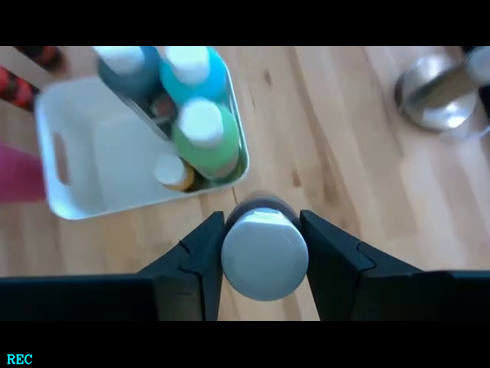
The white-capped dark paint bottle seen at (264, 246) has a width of 0.028 meters.
